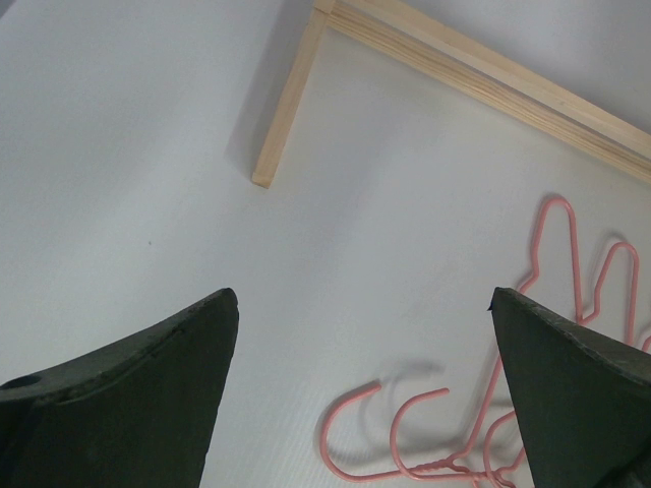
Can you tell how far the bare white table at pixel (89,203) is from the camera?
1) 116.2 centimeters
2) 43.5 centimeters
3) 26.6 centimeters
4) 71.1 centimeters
3

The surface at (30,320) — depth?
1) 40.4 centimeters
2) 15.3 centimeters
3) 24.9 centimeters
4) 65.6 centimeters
3

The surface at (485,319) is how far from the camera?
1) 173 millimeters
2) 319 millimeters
2

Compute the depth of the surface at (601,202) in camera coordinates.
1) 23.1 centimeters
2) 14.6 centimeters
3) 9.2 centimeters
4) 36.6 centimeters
4

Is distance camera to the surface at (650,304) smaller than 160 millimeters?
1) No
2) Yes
1

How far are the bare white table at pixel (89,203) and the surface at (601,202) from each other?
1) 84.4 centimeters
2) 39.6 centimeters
2

